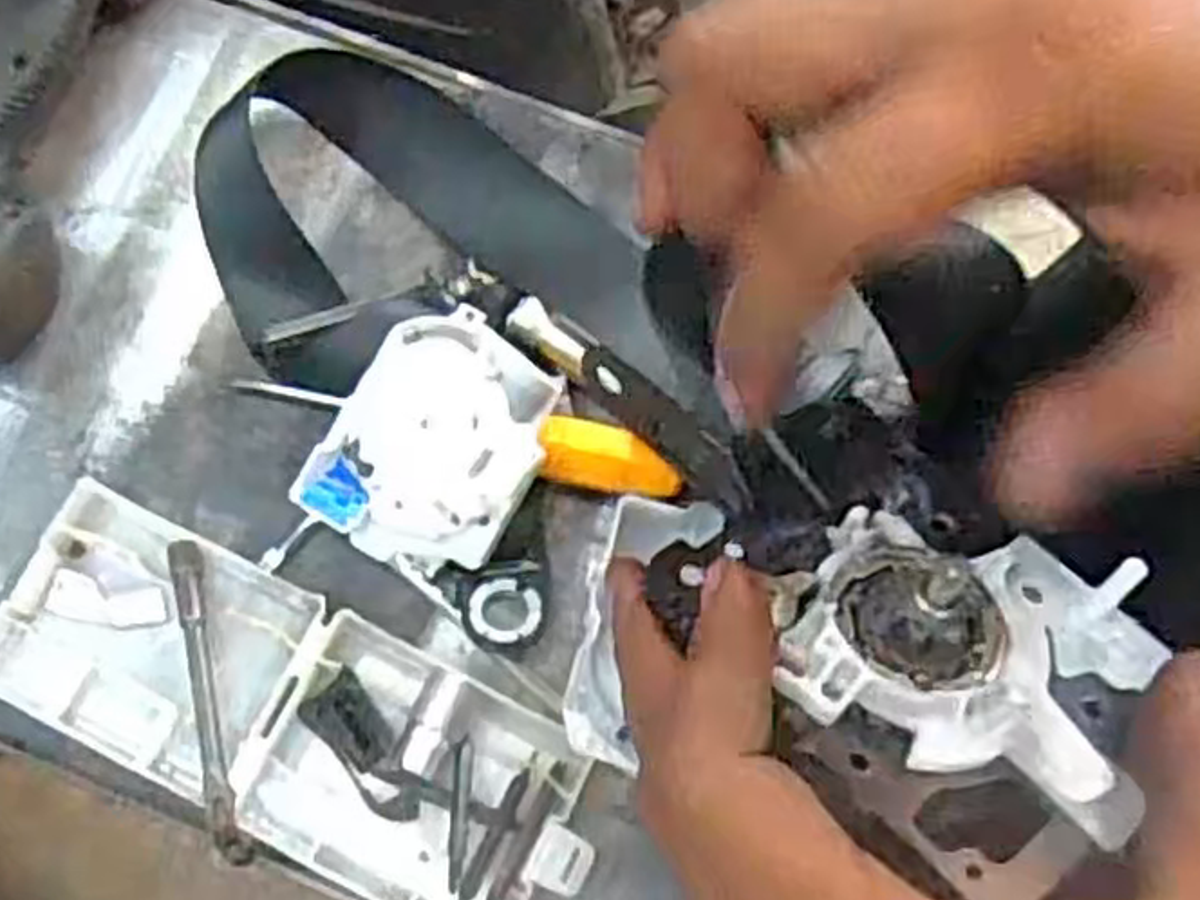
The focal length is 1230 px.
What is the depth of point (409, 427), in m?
0.45
